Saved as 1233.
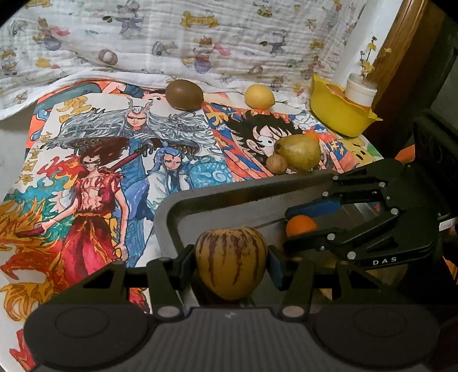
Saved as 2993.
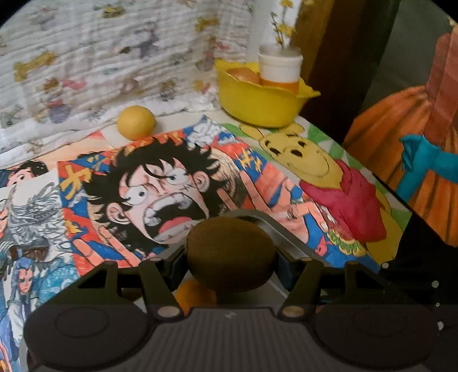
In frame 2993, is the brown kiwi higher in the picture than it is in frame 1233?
no
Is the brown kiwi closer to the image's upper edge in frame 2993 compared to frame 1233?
no
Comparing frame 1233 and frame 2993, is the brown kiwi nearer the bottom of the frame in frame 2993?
yes
